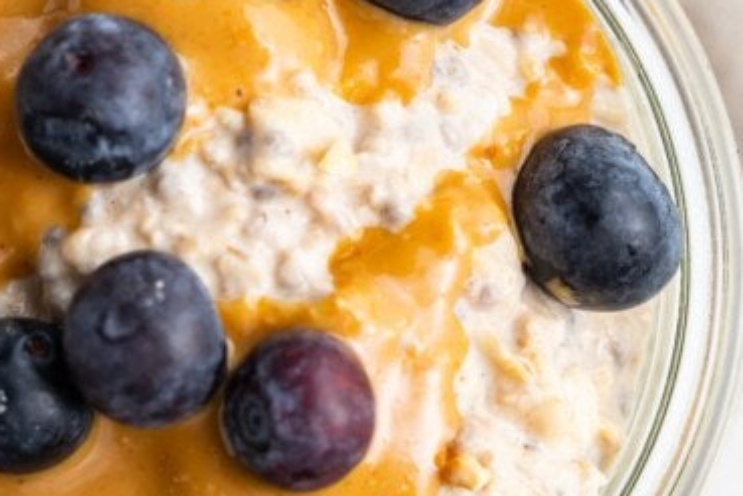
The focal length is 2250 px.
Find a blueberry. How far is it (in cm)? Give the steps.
Position in the image: (595, 220)
Endpoints: (548, 134), (641, 301)
Apparent span = √((641 - 548)² + (301 - 134)²) = 191 px
Real span ≈ 1.6 cm
Distance from the camera = focal length × real span / apparent span = 2250 × 1.6 / 191 = 18.8 cm
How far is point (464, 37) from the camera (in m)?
0.199
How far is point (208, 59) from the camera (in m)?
0.186
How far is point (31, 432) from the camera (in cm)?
17.9
